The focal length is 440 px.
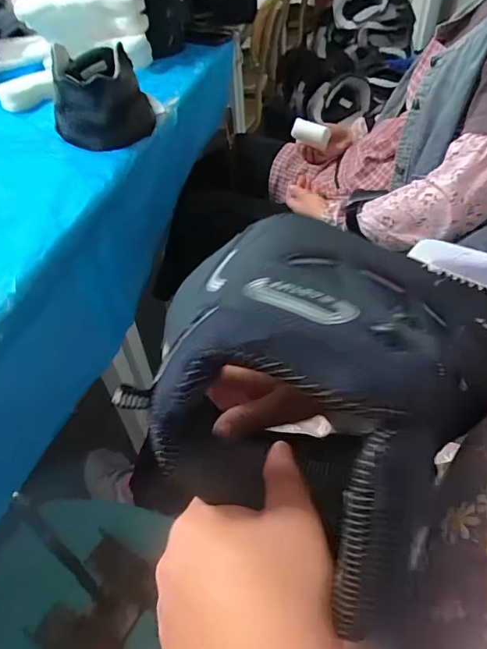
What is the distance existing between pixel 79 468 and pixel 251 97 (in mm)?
1553

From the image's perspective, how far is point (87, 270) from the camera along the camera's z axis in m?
0.648

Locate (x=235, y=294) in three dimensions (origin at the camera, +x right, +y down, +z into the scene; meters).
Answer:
(-0.004, -0.013, 0.200)

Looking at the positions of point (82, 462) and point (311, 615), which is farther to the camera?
point (82, 462)

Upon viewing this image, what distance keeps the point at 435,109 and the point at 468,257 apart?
543 mm

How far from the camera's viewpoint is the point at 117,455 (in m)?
1.109

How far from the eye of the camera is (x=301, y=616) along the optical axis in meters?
0.171

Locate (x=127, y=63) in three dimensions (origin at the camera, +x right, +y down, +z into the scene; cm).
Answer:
(-18.8, -42.4, 72.2)

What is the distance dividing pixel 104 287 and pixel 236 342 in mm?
569

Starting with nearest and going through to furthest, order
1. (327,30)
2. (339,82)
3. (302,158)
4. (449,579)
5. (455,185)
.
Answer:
(449,579) < (455,185) < (302,158) < (339,82) < (327,30)

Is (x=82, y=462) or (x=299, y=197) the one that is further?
(x=82, y=462)

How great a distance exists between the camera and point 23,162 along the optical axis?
2.416 ft

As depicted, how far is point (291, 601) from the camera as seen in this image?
0.570 ft

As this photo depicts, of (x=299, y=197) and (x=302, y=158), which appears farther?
(x=302, y=158)

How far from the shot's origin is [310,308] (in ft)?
0.602

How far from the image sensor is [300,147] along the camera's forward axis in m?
1.032

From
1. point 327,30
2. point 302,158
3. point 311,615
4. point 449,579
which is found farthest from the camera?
point 327,30

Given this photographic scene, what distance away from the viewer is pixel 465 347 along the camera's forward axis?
0.881 feet

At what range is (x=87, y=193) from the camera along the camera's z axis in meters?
0.652

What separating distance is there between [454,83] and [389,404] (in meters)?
0.701

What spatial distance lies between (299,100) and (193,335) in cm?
193.8

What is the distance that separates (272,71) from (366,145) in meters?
1.171

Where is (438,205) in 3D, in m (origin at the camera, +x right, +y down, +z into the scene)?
(0.291, -0.178, 0.666)
